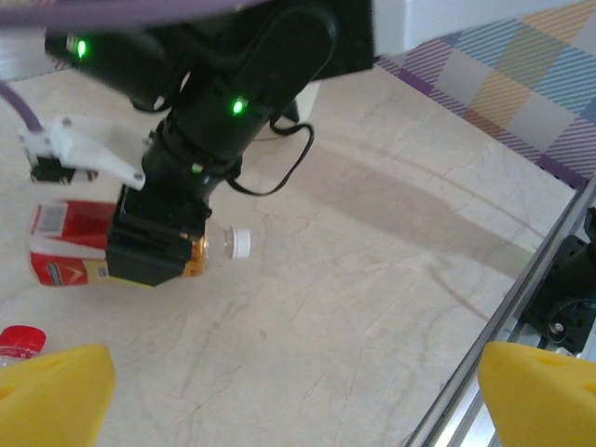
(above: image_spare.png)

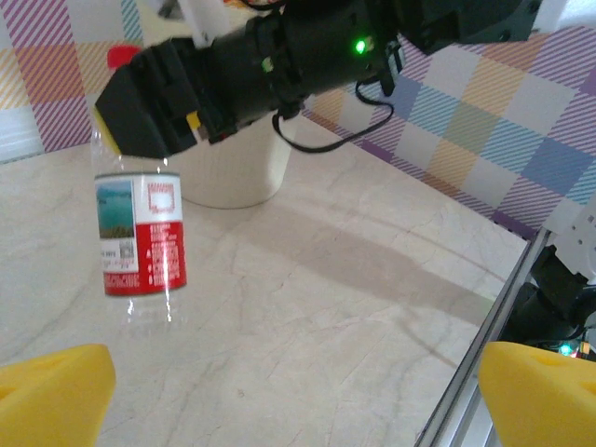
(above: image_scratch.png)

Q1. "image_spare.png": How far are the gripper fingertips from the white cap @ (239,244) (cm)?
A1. 28.2 cm

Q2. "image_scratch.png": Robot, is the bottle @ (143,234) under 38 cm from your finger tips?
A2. Yes

